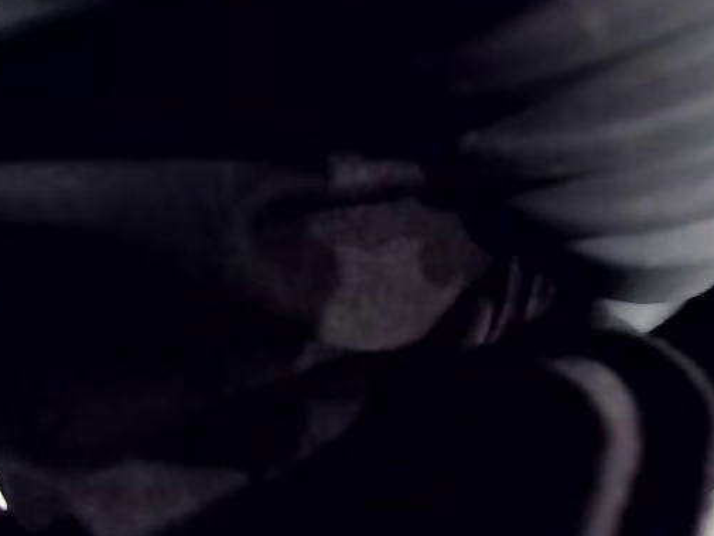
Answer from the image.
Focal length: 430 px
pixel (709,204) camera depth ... 6.6 centimeters
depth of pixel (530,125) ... 6.0 centimeters
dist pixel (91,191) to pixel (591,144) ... 8.7 centimeters
